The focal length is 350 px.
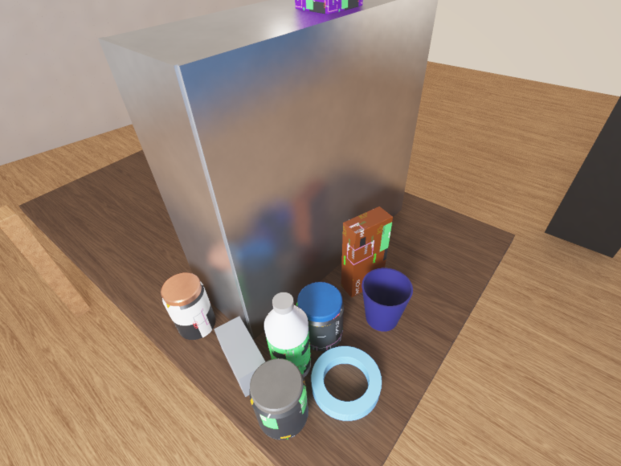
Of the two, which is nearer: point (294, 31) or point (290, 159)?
point (294, 31)

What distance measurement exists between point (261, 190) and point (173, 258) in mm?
438

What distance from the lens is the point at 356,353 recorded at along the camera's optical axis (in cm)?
60.9

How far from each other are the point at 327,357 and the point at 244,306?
0.167 m

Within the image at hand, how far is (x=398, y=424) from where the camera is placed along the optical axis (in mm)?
544

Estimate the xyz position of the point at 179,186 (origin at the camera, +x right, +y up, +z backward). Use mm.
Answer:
(-185, 65, -498)

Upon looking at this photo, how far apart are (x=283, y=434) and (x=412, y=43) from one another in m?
0.671

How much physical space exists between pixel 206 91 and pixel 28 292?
2230 mm

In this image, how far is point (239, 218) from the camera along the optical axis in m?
0.487

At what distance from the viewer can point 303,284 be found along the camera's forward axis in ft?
2.330

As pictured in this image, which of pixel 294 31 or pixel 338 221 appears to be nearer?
pixel 294 31

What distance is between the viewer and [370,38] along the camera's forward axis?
0.527 meters

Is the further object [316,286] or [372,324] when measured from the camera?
[372,324]

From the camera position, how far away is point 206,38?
40.8cm

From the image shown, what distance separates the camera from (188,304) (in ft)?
1.973

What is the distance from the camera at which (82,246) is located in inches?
34.42

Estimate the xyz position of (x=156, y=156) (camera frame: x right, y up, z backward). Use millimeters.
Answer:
(-218, 108, -498)
